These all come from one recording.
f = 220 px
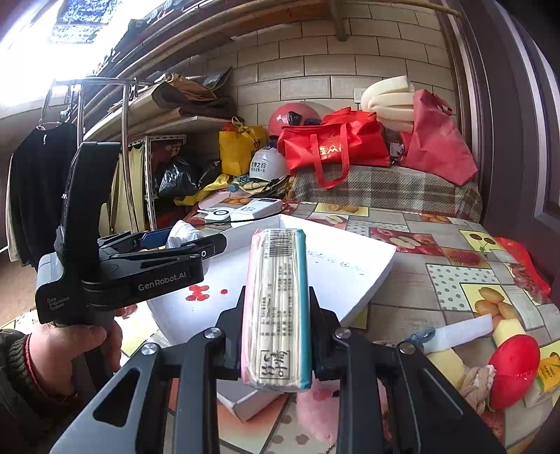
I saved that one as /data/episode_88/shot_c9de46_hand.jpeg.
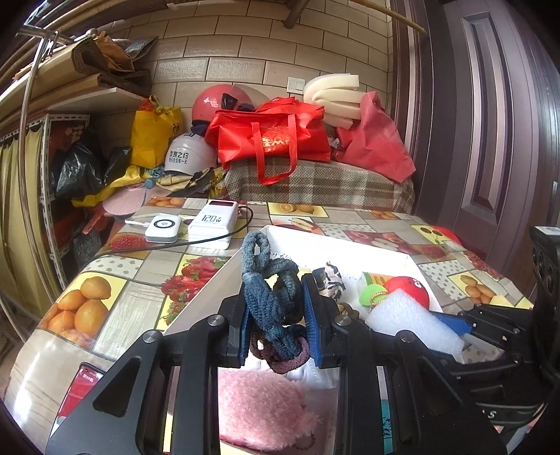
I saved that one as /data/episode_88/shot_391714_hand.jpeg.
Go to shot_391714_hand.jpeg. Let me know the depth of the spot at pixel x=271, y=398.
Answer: I'd estimate 9.4 centimetres.
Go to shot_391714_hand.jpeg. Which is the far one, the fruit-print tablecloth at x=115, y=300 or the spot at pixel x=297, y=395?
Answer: The fruit-print tablecloth at x=115, y=300 is further away.
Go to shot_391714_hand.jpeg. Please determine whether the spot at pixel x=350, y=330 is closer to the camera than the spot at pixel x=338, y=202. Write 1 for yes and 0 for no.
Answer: 1
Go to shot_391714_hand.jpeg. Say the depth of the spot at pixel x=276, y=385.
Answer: 10.6 centimetres, roughly.
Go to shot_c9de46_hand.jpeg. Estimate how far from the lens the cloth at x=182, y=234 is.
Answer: Roughly 20.0 centimetres.
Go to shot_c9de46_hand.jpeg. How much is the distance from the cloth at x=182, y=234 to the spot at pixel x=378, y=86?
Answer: I get 83.8 centimetres.
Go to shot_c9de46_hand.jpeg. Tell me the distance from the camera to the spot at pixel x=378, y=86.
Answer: Roughly 59.8 centimetres from the viewpoint.
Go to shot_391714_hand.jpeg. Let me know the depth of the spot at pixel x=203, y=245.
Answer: Estimated at 33.4 centimetres.
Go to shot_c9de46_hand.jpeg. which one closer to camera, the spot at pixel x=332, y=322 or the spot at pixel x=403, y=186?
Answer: Closer: the spot at pixel x=332, y=322
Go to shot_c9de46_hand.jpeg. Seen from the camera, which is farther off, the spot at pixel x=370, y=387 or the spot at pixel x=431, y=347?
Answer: the spot at pixel x=431, y=347
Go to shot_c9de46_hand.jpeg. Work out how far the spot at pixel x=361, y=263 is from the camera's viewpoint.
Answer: Maybe 32.2 centimetres.
